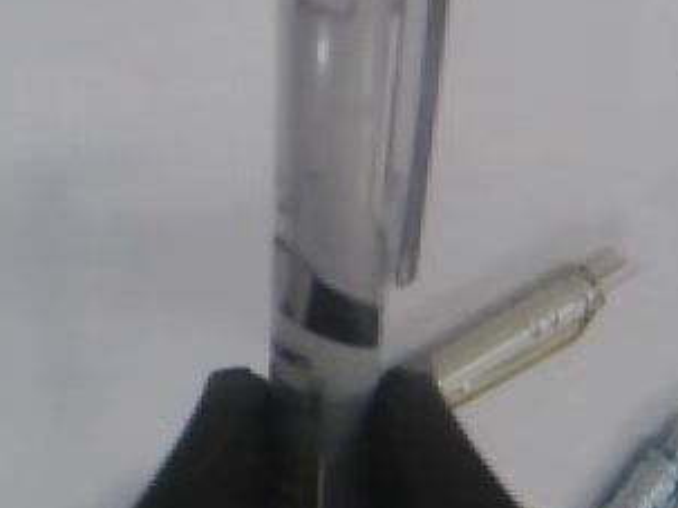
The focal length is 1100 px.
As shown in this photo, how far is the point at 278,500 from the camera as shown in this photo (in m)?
0.11

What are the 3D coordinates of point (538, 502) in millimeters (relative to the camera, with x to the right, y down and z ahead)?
(48, 59, 273)

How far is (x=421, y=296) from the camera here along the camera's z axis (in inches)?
10.02

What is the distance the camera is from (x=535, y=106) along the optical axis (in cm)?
25.0

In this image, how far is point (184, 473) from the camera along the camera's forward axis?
0.10 metres

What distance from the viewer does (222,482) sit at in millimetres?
94

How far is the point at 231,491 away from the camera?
0.09 metres

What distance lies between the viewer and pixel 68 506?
0.815 feet

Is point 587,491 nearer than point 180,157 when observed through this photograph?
No

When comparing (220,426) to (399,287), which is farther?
(399,287)

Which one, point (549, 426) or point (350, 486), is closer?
point (350, 486)

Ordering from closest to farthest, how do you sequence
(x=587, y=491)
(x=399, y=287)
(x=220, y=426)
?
(x=220, y=426) < (x=399, y=287) < (x=587, y=491)

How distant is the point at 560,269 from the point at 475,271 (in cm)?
2.1

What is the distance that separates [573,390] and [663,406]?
23 millimetres

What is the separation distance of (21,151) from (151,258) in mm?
36

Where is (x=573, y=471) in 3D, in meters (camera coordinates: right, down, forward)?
(0.056, 0.052, 0.273)

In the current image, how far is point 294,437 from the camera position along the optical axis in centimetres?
11.1

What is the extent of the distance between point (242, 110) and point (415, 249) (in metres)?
0.05

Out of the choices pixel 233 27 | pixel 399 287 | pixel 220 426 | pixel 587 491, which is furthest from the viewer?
pixel 587 491

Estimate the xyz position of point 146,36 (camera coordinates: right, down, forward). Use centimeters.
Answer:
(-4.1, -4.6, 22.8)

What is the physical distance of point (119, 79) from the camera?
22.9cm

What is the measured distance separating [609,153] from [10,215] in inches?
5.32

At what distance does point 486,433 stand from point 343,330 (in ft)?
0.55
